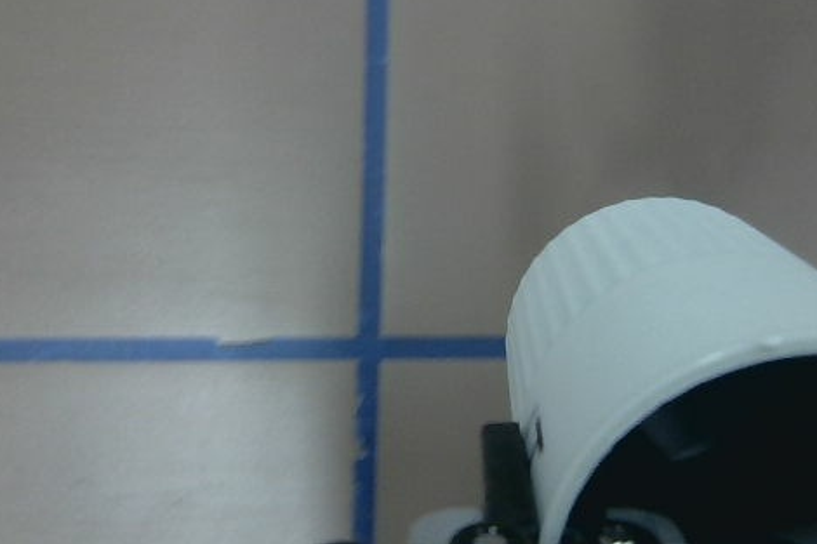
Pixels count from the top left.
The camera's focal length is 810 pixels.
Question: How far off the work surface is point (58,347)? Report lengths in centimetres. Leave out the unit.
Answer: 0.0

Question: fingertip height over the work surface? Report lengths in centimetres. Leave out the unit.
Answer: 18.7

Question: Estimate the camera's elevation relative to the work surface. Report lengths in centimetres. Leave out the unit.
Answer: 34.5

